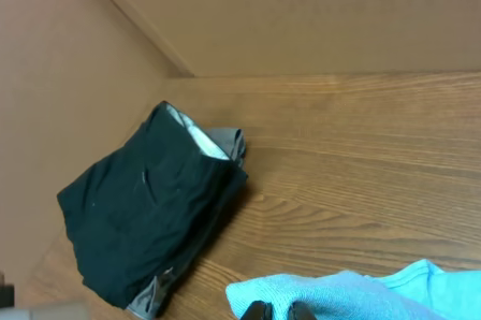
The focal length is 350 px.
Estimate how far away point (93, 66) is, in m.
0.739
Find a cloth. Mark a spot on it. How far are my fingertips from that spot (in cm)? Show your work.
Where the fingertips would meet: at (276, 319), depth ≈ 9.5 cm
Cloth: at (143, 204), depth ≈ 49.9 cm
Ahead = object depth - fingertip depth = 49.9 - 9.5 = 40.4 cm
Right of the fingertips ≈ -19.2 cm
Down from the fingertips ≈ -1.7 cm
Total distance = √(ahead² + right² + down²) = √(40.4² + (-19.2)² + (-1.7)²) = 44.8 cm
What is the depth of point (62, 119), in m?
0.710
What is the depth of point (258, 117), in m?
0.649
